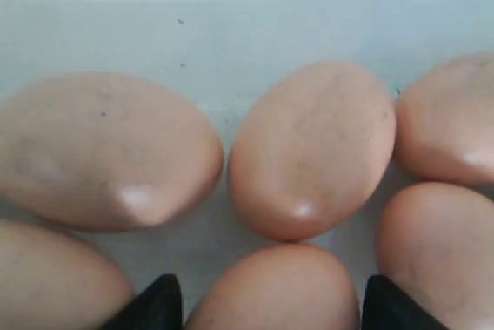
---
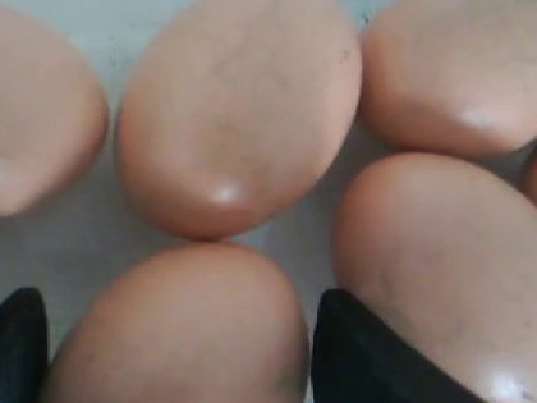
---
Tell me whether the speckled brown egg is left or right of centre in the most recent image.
right
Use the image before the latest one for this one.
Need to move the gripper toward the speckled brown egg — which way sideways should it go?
right
